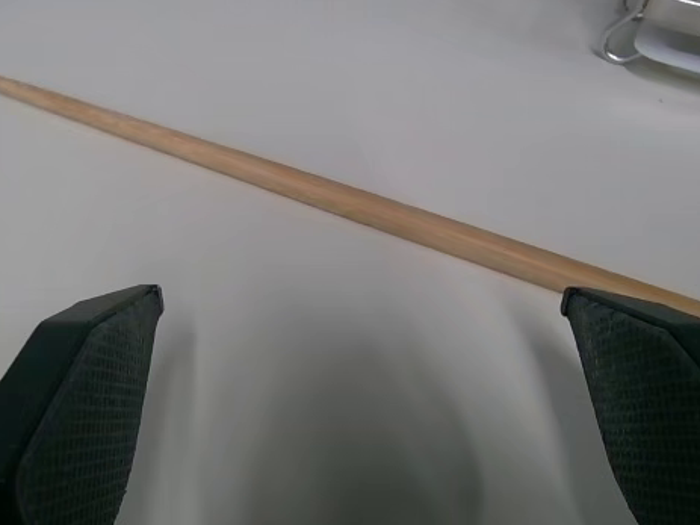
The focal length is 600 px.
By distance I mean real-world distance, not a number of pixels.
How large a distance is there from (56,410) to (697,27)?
24.9cm

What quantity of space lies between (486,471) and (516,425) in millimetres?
12

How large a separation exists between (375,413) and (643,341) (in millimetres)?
50

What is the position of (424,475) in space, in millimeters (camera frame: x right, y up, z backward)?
(13, -37, -106)

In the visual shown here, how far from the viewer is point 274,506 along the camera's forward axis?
0.322 ft

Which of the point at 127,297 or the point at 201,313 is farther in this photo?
the point at 201,313

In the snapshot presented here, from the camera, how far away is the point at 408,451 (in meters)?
0.11

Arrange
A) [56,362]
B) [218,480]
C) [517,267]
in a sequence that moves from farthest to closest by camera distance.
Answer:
1. [517,267]
2. [218,480]
3. [56,362]

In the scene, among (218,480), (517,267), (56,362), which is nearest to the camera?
(56,362)

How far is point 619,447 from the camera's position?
0.286 ft

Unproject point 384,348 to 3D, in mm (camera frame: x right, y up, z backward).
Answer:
(7, -18, -125)

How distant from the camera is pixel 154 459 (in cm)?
10.1

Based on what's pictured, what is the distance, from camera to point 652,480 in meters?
0.08

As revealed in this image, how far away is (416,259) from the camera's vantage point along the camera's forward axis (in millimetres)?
145

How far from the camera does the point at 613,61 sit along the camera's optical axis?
0.795 ft

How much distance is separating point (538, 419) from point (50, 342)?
88mm

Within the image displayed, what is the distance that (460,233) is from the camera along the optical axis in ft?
0.50

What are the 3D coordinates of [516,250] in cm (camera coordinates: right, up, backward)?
(4.0, 0.3, -14.9)

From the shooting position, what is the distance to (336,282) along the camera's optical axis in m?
0.14

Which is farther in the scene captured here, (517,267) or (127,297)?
(517,267)

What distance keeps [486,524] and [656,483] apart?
0.104ft

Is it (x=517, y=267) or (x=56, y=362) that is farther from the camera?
(x=517, y=267)
